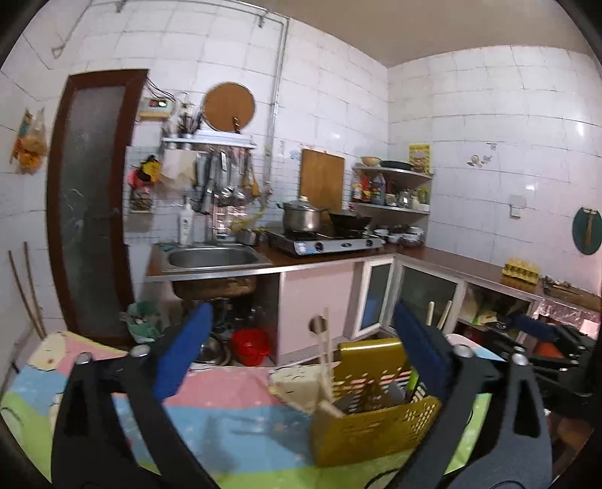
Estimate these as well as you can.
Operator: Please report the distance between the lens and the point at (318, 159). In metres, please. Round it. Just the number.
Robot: 1.7
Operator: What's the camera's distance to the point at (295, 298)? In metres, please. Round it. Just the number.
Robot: 1.2
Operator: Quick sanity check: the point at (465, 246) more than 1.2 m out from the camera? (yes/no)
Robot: Yes.
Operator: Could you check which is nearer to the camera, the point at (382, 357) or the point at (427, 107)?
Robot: point at (382, 357)
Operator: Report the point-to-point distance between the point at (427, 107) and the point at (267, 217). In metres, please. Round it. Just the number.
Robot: 1.8
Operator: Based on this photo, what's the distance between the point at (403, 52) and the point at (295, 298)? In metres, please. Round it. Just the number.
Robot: 2.5
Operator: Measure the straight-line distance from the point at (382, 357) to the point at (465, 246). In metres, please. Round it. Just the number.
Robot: 1.8
